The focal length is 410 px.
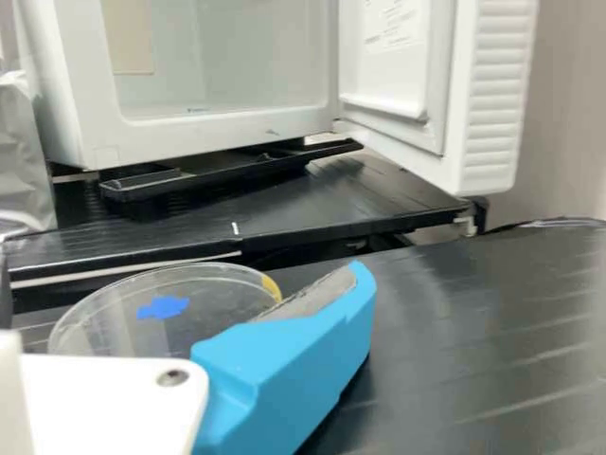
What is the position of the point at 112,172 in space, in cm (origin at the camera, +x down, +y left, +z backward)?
(-4.8, 16.8, -35.9)

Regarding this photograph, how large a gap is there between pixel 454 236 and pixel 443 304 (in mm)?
180

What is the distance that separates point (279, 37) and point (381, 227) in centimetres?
35.4

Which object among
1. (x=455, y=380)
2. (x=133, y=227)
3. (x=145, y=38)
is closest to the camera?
(x=455, y=380)

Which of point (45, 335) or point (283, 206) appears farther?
point (283, 206)

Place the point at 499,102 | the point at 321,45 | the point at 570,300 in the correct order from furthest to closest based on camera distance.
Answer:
the point at 321,45, the point at 499,102, the point at 570,300

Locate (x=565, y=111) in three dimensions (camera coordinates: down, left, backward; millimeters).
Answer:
(-87, -195, -314)

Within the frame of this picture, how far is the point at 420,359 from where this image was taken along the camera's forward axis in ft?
0.500

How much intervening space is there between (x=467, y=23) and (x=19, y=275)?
0.303 metres

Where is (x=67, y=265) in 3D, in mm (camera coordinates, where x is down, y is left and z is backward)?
(25, 155, -271)

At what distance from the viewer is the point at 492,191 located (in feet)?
0.798

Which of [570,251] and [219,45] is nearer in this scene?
[570,251]

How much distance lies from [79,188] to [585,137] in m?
0.472

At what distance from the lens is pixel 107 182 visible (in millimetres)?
339

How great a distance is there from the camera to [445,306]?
0.185m

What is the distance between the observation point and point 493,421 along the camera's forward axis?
0.413ft

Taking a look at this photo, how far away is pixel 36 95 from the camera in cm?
36.0

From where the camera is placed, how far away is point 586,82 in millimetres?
297

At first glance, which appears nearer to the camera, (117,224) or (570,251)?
(570,251)

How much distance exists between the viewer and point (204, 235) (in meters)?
0.302

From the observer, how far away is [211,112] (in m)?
0.445

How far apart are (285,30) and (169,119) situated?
246mm

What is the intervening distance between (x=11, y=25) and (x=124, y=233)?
0.716 feet
